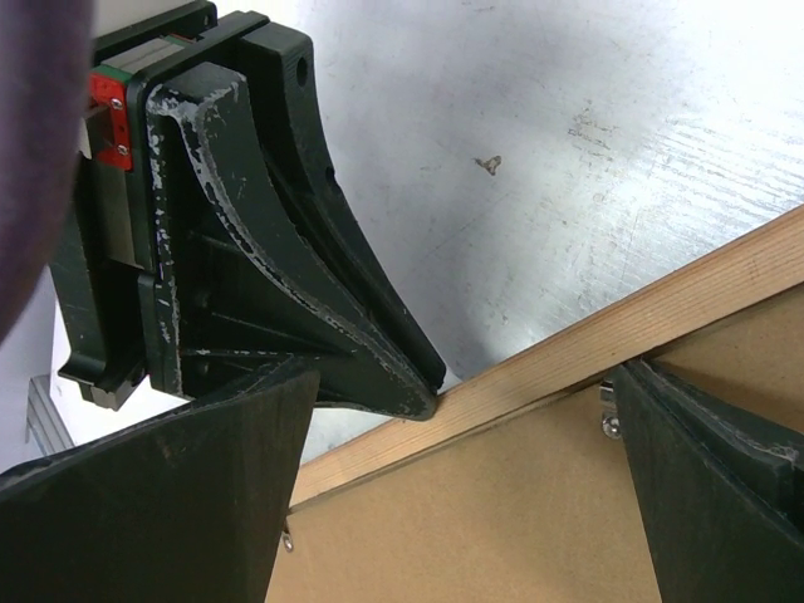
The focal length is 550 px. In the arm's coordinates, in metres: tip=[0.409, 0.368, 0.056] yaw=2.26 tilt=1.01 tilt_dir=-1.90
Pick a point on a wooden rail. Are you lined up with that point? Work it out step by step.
Wooden rail: pixel (722, 269)
Where the gripper would land if it went straight down: (510, 356)
Gap right in the picture ≈ 0.060 m
Gap up in the picture ≈ 0.027 m
Picture right, in the arm's axes = (cos(yaw), sin(yaw)) = (cos(2.26), sin(2.26)) = (-0.636, 0.772)
Picture up, in the arm's axes = (-sin(yaw), cos(yaw)) = (-0.772, -0.636)
Move = gap right × picture right + gap up × picture up = 0.060 × (-0.636, 0.772) + 0.027 × (-0.772, -0.636) = (-0.059, 0.029) m
Goal = tip + move = (0.409, 0.368) + (-0.059, 0.029) = (0.350, 0.397) m
Distance to move = √((-0.059)² + 0.029²) = 0.066 m
Lined up (within 0.02 m)? 0.066 ≥ 0.02, so no
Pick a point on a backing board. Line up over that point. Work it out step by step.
Backing board: pixel (498, 504)
Where the gripper would land if it went straight down: (510, 356)
Gap right in the picture ≈ -0.013 m
Gap up in the picture ≈ -0.054 m
Picture right, in the arm's axes = (cos(yaw), sin(yaw)) = (cos(2.26), sin(2.26)) = (-0.636, 0.772)
Picture up, in the arm's axes = (-sin(yaw), cos(yaw)) = (-0.772, -0.636)
Move = gap right × picture right + gap up × picture up = -0.013 × (-0.636, 0.772) + (-0.054) × (-0.772, -0.636) = (0.050, 0.024) m
Goal = tip + move = (0.409, 0.368) + (0.050, 0.024) = (0.459, 0.392) m
Distance to move = √(0.050² + 0.024²) = 0.055 m
Lined up before moving (within 0.02 m)? 0.055 ≥ 0.02, so no
